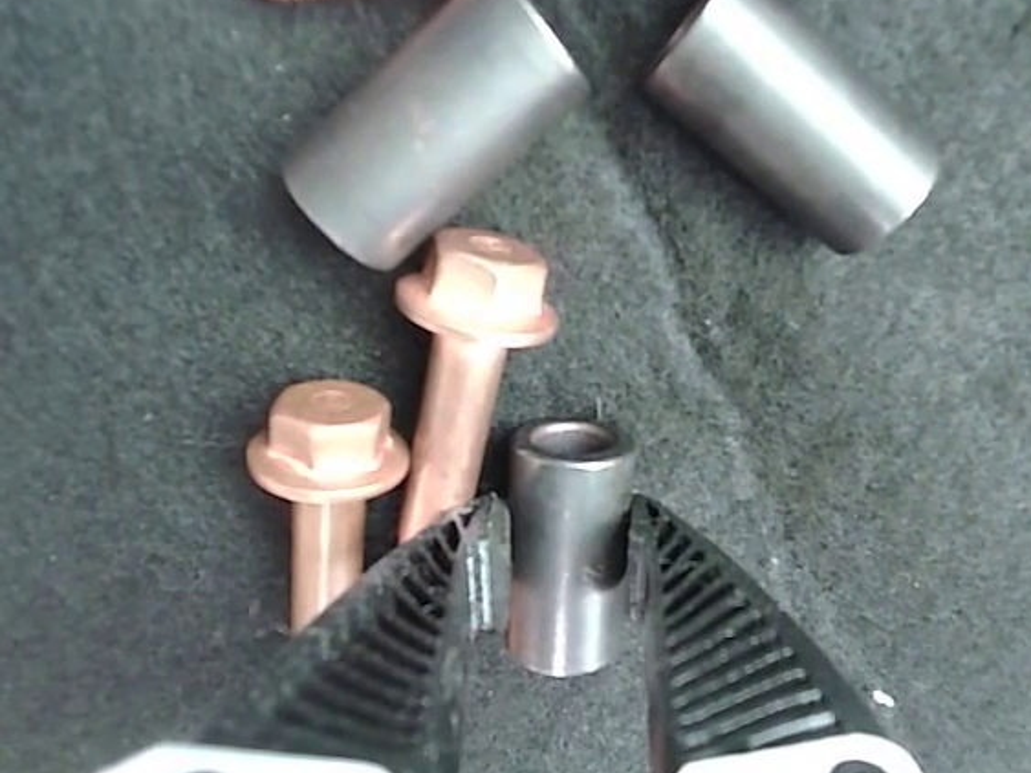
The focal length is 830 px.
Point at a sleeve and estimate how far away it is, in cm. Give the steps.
Pixel: (574, 561)
Edges: (560, 677), (575, 421)
Apparent size = √((575 - 560)² + (677 - 421)²) = 256 px
True size ≈ 3.9 cm
Distance from the camera = focal length · true size / apparent size = 830 · 3.9 / 256 = 12.6 cm
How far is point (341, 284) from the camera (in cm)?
12.3
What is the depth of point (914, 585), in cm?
14.4
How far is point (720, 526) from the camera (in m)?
0.141
